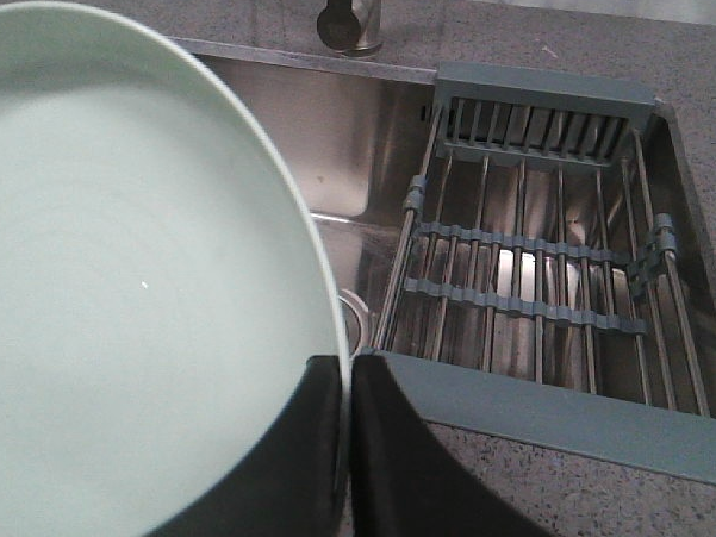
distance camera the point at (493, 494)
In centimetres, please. 7.3 centimetres
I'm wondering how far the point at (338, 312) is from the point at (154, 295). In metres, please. 0.056 metres
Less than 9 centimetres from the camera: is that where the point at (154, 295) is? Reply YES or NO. NO
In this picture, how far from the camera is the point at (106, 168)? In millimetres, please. 155 millimetres
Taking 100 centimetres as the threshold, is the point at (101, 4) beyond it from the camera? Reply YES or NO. NO
